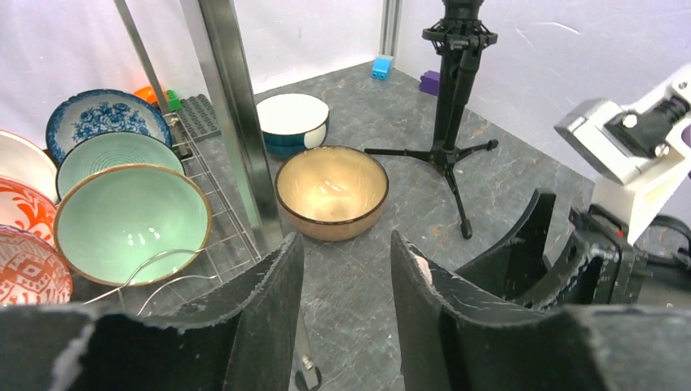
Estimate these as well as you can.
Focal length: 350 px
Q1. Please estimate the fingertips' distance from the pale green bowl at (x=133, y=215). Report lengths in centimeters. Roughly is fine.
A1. approx. 27cm

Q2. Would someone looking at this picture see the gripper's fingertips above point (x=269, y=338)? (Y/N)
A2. Y

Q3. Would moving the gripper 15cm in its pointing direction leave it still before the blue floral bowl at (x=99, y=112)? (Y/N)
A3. Y

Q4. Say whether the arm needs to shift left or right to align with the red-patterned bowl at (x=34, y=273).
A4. left

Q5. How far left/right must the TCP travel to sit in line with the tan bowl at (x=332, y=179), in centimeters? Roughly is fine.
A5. left 2cm

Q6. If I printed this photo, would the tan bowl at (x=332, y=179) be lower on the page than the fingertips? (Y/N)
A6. N

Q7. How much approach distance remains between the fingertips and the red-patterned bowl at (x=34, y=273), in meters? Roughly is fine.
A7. approx. 0.07m

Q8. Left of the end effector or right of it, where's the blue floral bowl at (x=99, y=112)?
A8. left

